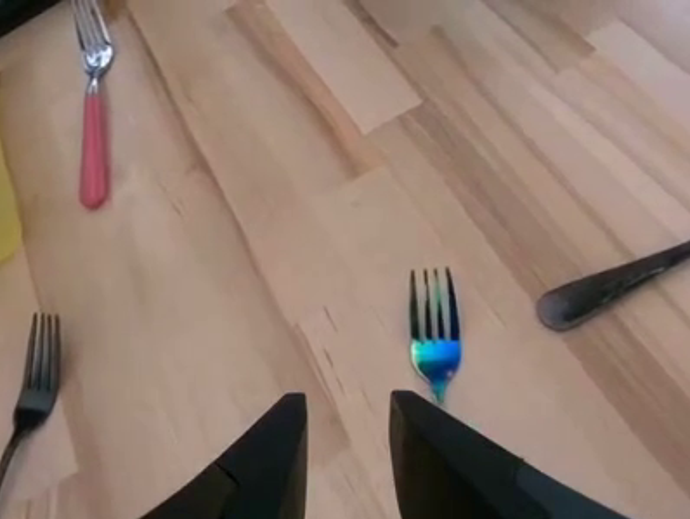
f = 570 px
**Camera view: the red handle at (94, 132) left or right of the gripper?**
Left.

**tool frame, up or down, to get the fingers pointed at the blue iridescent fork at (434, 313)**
Down.

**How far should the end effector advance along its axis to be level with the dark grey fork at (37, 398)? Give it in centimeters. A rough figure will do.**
Roughly 19 centimeters.

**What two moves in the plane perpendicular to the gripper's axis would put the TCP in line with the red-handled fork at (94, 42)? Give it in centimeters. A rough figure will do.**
Left 18 centimeters, up 10 centimeters.

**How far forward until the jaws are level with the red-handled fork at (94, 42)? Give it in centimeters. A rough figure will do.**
Roughly 40 centimeters.

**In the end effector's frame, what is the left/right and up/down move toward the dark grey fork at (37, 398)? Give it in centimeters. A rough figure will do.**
Left 16 centimeters, down 10 centimeters.

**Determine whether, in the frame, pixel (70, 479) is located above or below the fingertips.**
Below.

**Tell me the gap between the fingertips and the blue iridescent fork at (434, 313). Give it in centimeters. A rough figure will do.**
Roughly 18 centimeters.

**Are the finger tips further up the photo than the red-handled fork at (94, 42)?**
No.

